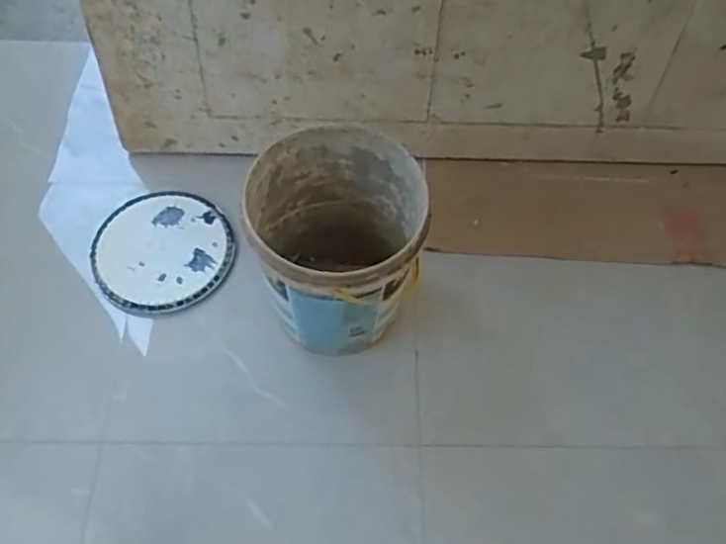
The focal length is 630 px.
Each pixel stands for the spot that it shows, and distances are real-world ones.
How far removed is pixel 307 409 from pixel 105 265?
544 mm

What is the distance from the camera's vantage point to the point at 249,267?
1.37 meters

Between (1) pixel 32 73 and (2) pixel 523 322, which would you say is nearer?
(2) pixel 523 322

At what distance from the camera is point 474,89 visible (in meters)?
1.41

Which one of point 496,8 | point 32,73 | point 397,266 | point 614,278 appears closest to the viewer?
point 397,266

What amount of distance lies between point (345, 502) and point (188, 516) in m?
0.29

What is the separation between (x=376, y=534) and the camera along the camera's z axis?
1142 millimetres

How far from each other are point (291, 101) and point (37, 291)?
0.70 m

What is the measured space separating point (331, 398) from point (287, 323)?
0.17 meters

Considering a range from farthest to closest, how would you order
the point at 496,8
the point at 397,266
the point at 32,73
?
the point at 32,73 → the point at 496,8 → the point at 397,266

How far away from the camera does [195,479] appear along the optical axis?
117.5cm

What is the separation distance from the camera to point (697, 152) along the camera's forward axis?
154.5cm

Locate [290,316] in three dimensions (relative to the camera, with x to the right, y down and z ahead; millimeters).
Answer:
(-140, 85, 1223)

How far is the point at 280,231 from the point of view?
130.5 centimetres

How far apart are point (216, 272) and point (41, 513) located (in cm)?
55.8

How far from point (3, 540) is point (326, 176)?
2.875 feet

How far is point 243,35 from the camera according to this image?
51.72 inches

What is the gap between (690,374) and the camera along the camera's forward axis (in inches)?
51.97

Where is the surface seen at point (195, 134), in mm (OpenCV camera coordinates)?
(-396, -326, 1500)

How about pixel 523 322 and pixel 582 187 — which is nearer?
pixel 523 322

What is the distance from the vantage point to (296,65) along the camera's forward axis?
1.37 metres

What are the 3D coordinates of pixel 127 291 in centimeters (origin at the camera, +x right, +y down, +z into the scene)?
(-49.6, 4.1, 133.3)
